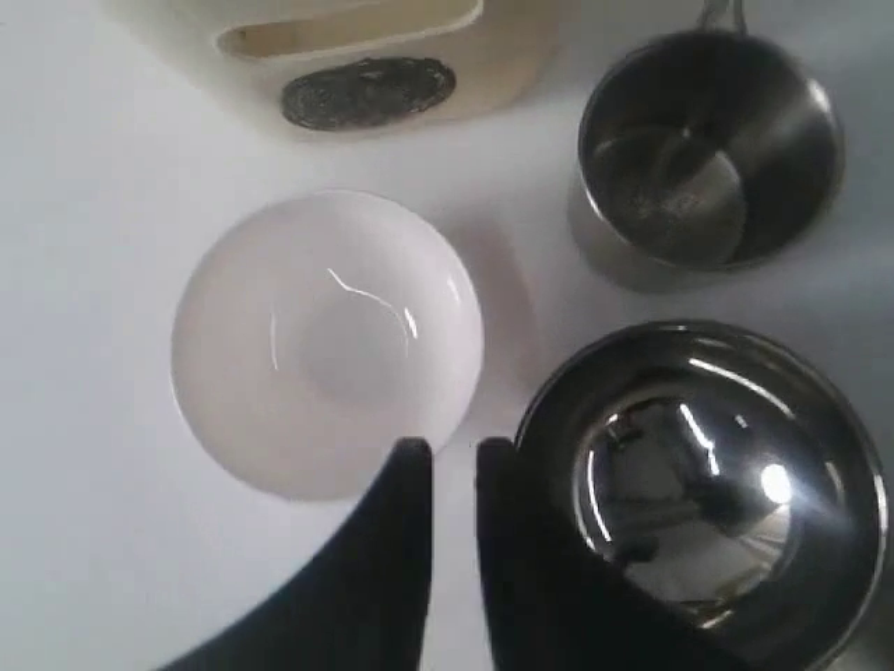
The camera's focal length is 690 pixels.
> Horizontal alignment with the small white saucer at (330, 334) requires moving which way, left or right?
left
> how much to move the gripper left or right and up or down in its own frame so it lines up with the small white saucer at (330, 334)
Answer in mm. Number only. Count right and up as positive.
[-52, -47]
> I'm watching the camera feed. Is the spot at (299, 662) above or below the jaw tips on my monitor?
below
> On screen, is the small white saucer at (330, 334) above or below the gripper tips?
above
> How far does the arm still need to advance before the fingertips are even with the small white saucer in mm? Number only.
179
